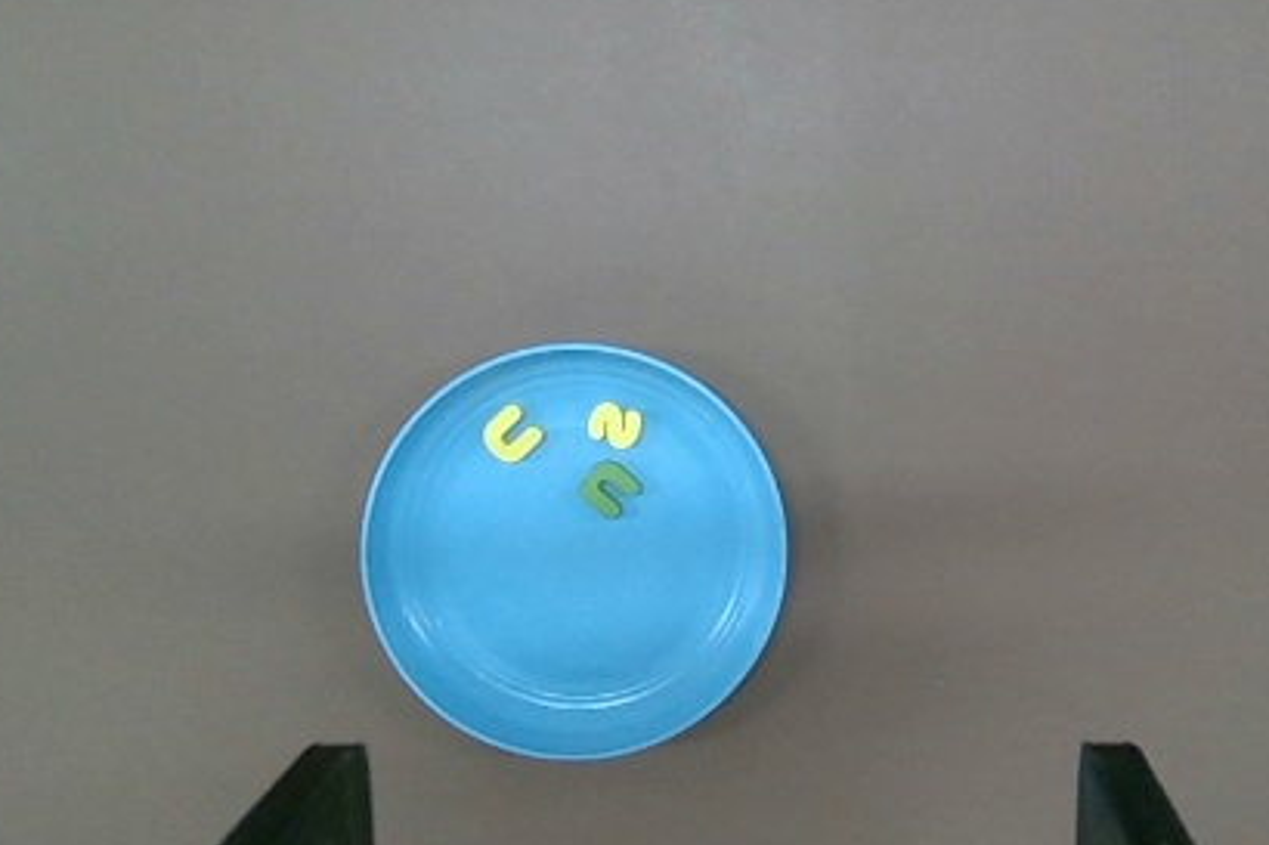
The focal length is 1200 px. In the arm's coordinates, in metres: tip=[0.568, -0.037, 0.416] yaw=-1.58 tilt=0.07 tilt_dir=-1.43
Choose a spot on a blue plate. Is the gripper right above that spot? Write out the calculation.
Blue plate: at (571, 524)
Spot straight below the gripper: (727, 374)
Error right in the image ≈ -0.077 m
Error up in the image ≈ -0.070 m
Image right, in the arm's axes = (cos(yaw), sin(yaw)) = (cos(-1.58), sin(-1.58)) = (-0.009, -1.000)
Image up, in the arm's axes = (-sin(yaw), cos(yaw)) = (1.000, -0.009)
Move = error right × image right + error up × image up = -0.077 × (-0.009, -1.000) + (-0.070) × (1.000, -0.009) = (-0.069, 0.078) m
Goal = tip + move = (0.568, -0.037) + (-0.069, 0.078) = (0.499, 0.041) m
Distance to move = √((-0.069)² + 0.078²) = 0.104 m
Lined up (within 0.02 m)? 0.104 ≥ 0.02, so no
